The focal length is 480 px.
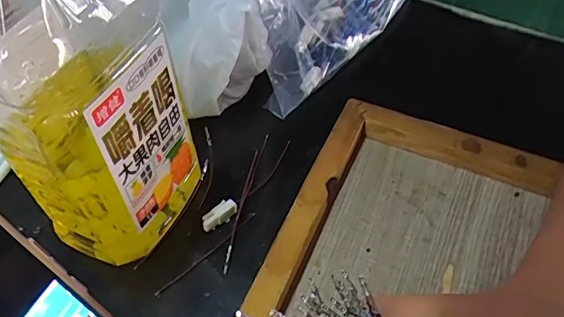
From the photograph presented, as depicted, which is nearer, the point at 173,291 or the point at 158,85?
the point at 158,85

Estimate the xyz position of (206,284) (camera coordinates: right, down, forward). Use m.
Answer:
(-0.047, 0.080, 0.302)

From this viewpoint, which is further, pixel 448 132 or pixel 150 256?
pixel 448 132

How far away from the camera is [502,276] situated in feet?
0.97

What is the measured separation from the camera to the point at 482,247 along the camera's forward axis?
12.24 inches

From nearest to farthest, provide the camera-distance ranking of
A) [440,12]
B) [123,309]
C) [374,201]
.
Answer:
[123,309] < [374,201] < [440,12]

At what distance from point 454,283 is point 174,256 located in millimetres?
179

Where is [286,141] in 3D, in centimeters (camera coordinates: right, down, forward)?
(0.4, -1.3, 37.7)

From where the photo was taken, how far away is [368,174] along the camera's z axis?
353mm

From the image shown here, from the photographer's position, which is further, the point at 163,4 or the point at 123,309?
the point at 163,4

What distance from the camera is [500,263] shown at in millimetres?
303

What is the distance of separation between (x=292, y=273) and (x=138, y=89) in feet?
0.45

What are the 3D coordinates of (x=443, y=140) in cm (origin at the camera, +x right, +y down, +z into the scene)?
(11.8, -1.3, 34.9)

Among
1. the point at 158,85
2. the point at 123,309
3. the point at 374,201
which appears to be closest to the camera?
the point at 158,85

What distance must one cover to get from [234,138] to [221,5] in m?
0.10

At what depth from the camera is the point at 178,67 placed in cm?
35.3

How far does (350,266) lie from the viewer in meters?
0.30

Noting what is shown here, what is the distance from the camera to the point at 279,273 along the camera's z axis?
282mm

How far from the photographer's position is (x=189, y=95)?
0.36 m

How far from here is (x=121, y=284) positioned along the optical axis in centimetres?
30.0

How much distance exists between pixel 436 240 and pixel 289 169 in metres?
0.12

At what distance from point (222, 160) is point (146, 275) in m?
0.10

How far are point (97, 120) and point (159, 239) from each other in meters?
0.13
